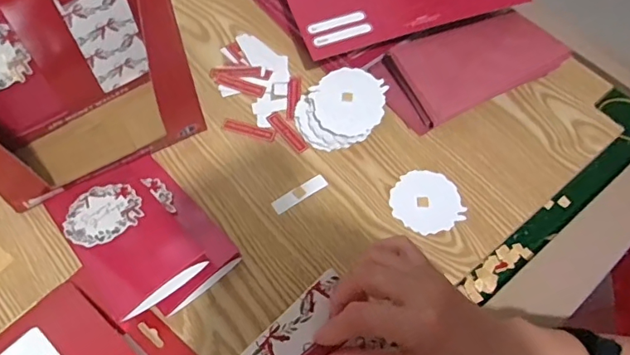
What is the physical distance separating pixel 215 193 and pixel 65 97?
172mm

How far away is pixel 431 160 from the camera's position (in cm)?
49.7

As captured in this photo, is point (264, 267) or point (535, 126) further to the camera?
point (535, 126)

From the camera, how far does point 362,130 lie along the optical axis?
1.599ft

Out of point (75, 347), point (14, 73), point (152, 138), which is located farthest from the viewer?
point (152, 138)

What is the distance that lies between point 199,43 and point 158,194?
20.9 cm

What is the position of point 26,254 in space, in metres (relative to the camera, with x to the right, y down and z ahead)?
(-0.261, 0.070, 0.442)

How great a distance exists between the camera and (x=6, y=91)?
0.438 metres

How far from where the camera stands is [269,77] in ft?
1.785

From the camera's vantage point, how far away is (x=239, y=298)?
16.69 inches

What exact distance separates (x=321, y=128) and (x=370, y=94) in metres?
0.063

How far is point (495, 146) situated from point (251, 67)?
277mm

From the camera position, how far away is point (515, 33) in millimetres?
543

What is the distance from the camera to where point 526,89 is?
1.769ft

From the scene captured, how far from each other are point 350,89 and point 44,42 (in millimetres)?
283

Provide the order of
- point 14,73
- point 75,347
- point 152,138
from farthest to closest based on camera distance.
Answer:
point 152,138 → point 14,73 → point 75,347

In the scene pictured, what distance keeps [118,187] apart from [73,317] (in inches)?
4.85

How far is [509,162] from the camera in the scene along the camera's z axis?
493 mm

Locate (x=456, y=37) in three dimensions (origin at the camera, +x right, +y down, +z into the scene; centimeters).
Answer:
(14.9, -14.6, 52.0)

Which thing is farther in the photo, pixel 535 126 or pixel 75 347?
pixel 535 126

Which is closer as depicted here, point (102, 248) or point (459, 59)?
point (102, 248)

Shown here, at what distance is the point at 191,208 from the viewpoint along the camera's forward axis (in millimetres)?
464

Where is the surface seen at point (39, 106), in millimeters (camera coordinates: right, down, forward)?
(-261, -67, 469)
